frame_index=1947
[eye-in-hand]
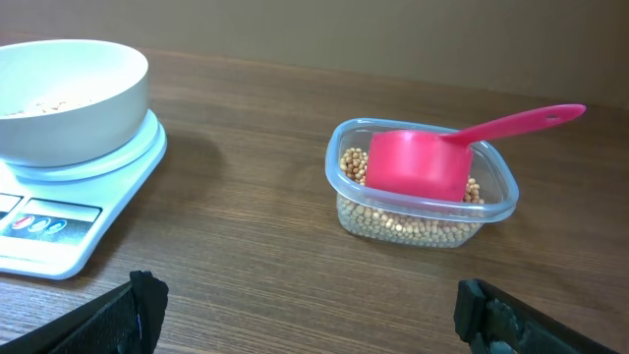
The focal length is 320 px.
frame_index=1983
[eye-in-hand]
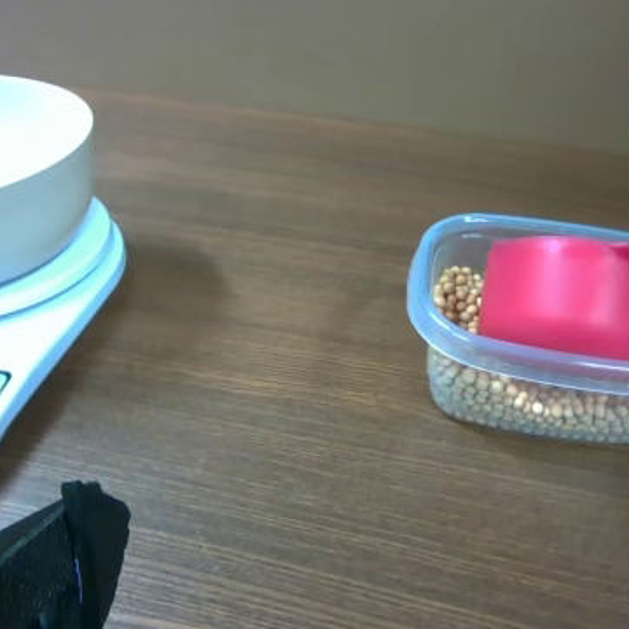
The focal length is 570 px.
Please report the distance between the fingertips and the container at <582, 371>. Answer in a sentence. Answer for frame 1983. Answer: The gap between the jaw tips and the container at <582, 371> is about 17.0 cm.
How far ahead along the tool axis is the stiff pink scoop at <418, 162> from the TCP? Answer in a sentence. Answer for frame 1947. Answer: Projected onto the approach axis, the distance from the fingertips to the stiff pink scoop at <418, 162> comes to 15.4 cm.
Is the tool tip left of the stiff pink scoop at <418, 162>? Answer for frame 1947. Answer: Yes.
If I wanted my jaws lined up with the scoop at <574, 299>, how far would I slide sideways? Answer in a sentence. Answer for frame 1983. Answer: I need to move sideways to line up with the scoop at <574, 299>, and the move is 8.1 cm to the right.
